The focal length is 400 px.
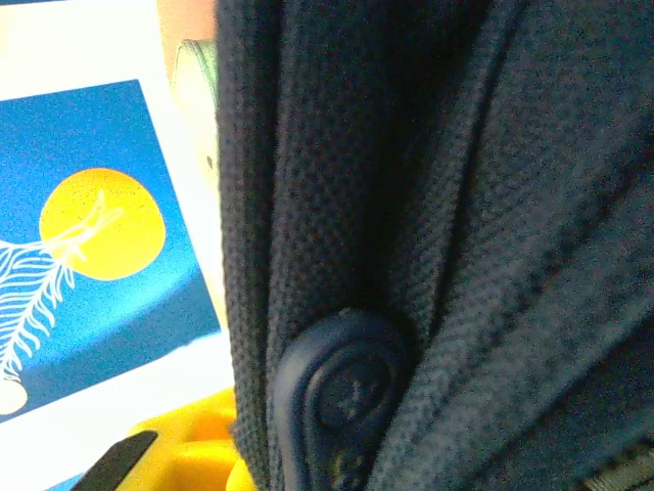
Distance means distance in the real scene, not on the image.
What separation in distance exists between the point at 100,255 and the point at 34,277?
8.6 cm

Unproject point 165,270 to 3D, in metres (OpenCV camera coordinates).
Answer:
(-0.248, 0.039, 0.621)

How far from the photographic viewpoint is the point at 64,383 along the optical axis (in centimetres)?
57.2

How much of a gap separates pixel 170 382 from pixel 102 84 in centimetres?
45.6

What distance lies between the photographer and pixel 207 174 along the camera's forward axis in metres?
0.535

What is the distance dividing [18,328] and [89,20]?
429 mm

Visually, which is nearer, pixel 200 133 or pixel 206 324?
pixel 200 133

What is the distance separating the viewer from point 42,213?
0.542 m

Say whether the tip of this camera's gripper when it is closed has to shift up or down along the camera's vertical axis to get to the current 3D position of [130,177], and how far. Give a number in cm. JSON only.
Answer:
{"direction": "up", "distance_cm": 13.3}

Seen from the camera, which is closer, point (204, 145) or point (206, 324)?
point (204, 145)

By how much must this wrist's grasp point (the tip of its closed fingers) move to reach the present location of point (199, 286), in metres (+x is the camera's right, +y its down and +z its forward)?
(-0.203, 0.033, 0.553)

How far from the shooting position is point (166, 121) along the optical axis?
59.5cm

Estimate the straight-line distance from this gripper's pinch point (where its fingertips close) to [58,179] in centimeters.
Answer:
59.5

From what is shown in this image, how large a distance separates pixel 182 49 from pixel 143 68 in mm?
194

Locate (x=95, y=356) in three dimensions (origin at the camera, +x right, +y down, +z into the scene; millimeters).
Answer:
(-339, 164, 588)

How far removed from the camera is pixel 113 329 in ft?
1.958

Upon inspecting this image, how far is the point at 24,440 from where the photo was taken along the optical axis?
1.813 ft

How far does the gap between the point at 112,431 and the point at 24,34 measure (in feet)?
1.852

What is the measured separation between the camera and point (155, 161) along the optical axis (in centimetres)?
59.6

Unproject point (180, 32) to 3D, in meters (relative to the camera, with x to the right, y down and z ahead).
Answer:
(-0.213, -0.314, 0.586)

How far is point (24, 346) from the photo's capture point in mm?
547

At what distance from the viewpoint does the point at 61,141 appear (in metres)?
0.541

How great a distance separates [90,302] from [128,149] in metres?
0.228
